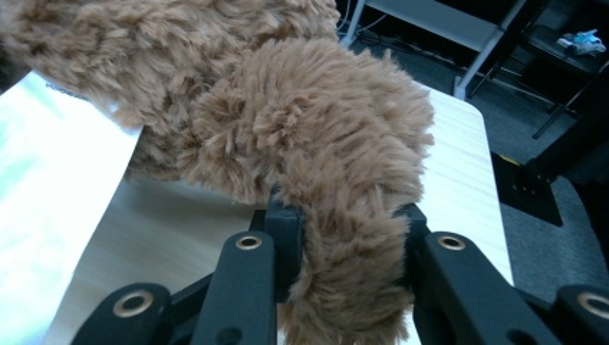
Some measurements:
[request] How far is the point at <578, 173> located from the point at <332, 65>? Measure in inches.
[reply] Somewhere around 61 in.
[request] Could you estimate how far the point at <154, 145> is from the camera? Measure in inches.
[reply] Depth: 5 in.
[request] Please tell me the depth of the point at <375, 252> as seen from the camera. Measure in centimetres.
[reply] 8 cm or so.
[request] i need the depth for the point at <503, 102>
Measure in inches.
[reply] I'd estimate 81 in.
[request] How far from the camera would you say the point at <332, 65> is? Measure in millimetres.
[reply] That's 93 mm.
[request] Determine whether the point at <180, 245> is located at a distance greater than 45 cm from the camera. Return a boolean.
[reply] false
